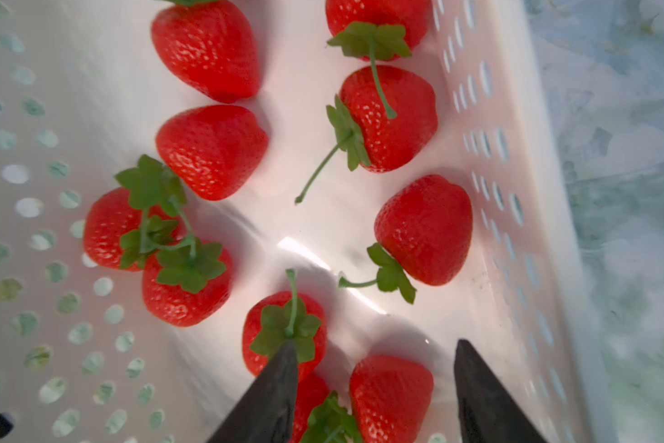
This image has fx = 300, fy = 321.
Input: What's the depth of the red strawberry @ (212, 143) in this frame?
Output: 128 mm or so.
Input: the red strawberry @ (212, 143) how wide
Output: Probably around 40 mm.
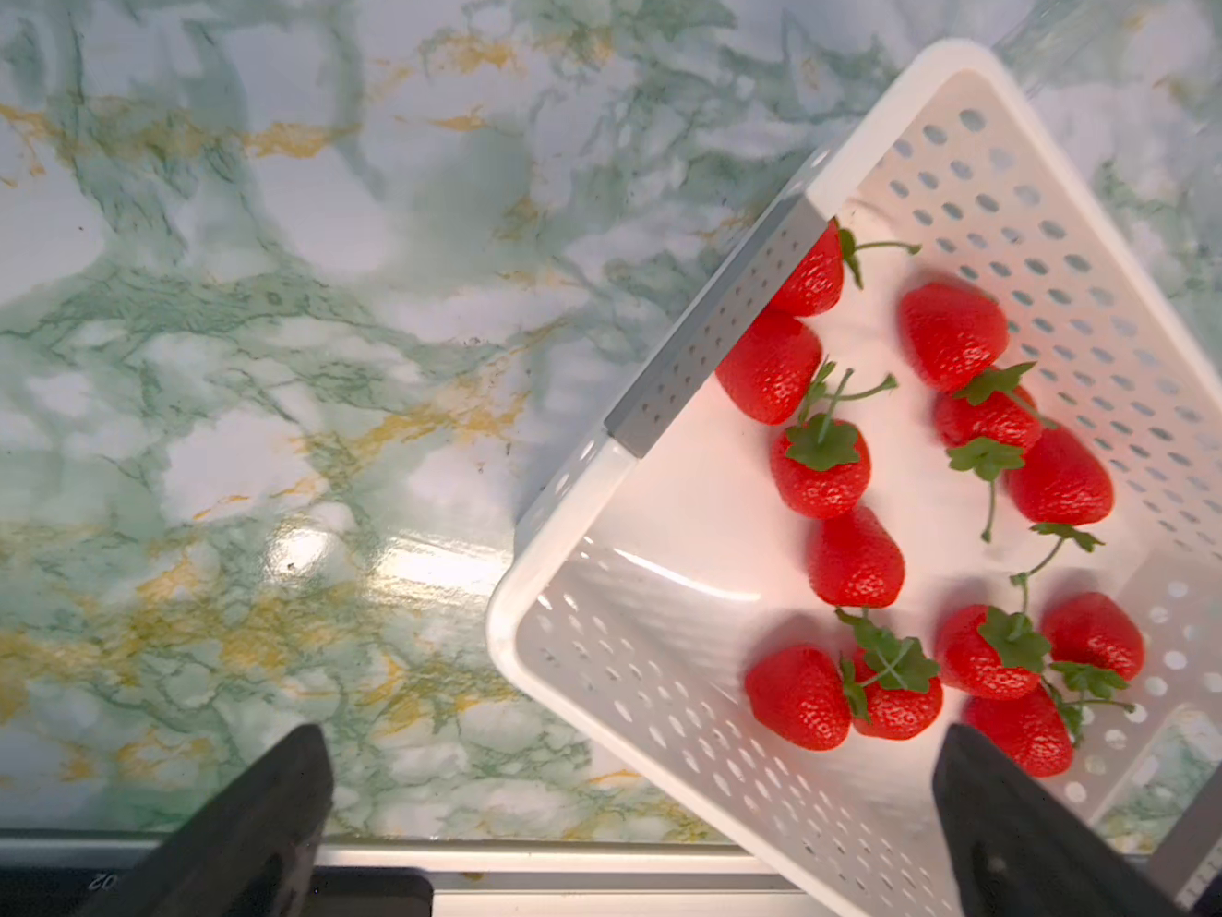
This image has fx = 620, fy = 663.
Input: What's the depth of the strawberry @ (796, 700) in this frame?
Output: 263 mm or so.
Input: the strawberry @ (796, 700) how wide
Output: Probably around 40 mm.
